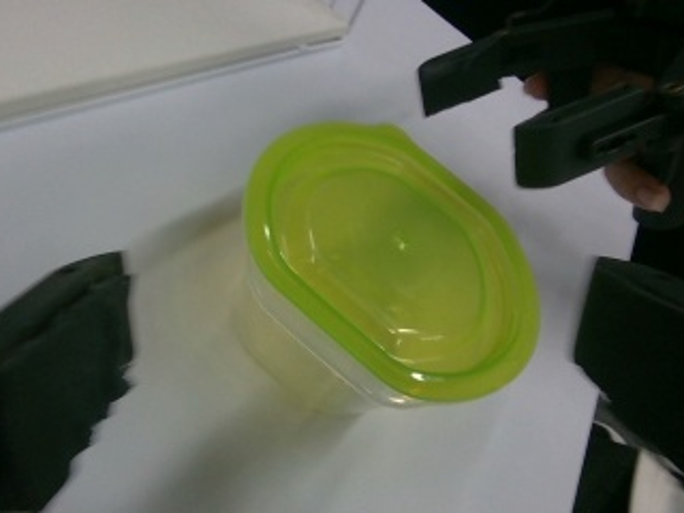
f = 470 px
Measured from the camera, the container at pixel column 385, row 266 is 5.8in away.
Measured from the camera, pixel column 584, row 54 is 8.0in away.
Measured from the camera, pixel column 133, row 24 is 9.1in away.
